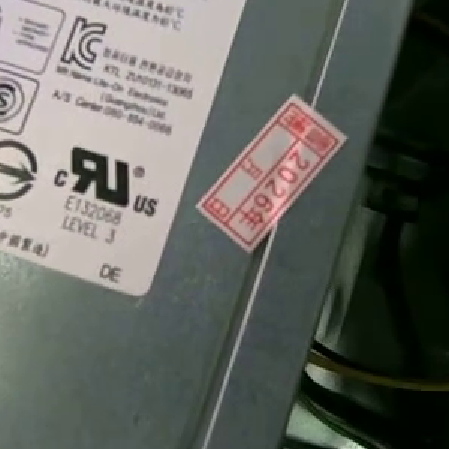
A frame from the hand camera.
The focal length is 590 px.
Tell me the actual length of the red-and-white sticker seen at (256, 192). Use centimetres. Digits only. 1.5
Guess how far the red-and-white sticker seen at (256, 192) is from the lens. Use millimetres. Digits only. 58
